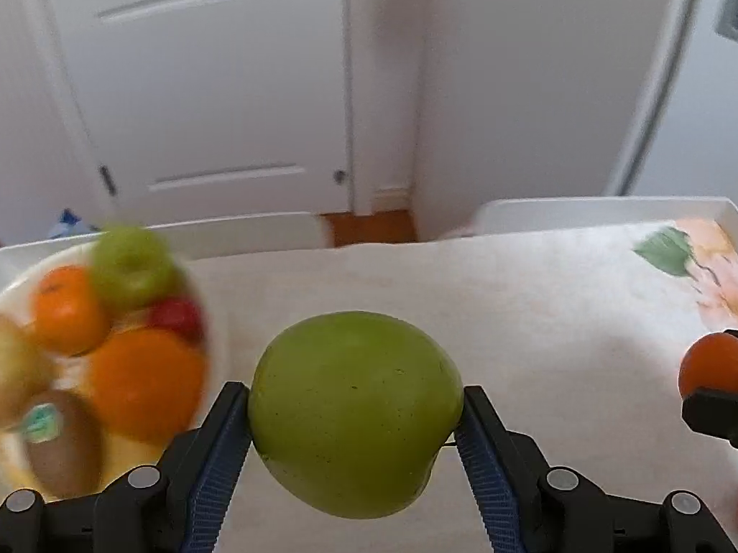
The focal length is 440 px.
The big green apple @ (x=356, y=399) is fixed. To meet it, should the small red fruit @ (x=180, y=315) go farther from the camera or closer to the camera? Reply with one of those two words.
Closer

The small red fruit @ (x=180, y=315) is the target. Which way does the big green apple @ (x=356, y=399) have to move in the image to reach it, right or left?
Left

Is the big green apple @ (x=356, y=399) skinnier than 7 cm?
Yes

